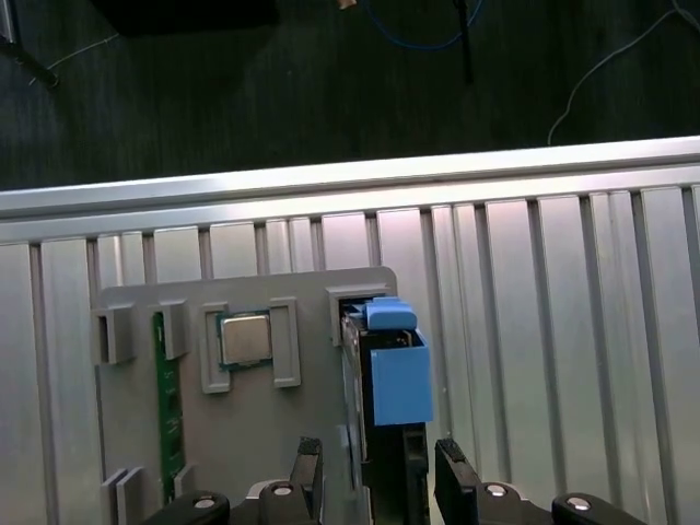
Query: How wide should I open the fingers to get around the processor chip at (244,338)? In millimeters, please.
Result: Somewhere near 31 millimeters.
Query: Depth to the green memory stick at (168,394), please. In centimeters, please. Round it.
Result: Close to 28 centimeters.
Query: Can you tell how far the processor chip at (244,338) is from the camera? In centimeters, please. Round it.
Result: I'd say 29 centimeters.
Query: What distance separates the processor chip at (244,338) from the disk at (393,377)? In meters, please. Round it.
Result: My estimate is 0.16 meters.
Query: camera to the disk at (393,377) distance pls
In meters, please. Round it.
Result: 0.15 meters, roughly.
